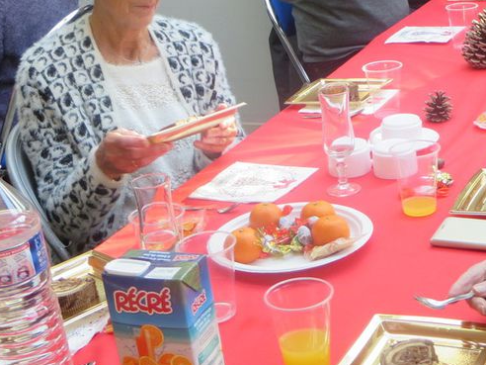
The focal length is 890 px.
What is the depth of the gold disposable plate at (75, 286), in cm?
157.7
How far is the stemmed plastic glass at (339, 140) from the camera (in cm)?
192.9
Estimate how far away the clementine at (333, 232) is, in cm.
155.4
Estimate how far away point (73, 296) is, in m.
1.473
